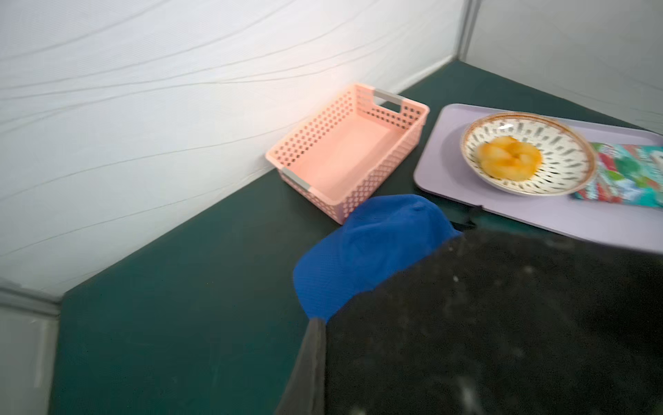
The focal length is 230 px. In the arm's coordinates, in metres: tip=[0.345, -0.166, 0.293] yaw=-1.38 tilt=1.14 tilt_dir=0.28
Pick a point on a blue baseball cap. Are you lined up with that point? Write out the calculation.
Blue baseball cap: at (394, 229)
Spot straight below the gripper: (366, 375)
Offset right in the image ≈ 0.059 m
Offset up in the image ≈ 0.148 m
Image right, in the arm's axes = (cos(yaw), sin(yaw)) = (cos(-1.38), sin(-1.38)) = (0.190, -0.982)
Image up, in the arm's axes = (-sin(yaw), cos(yaw)) = (0.982, 0.190)
Move = offset right × image right + offset up × image up = 0.059 × (0.190, -0.982) + 0.148 × (0.982, 0.190) = (0.157, -0.030) m
Goal = tip + move = (0.345, -0.166) + (0.157, -0.030) = (0.502, -0.196) m
Distance to move = √(0.157² + (-0.030)²) = 0.160 m
Lined up (within 0.02 m)? 0.160 ≥ 0.02, so no
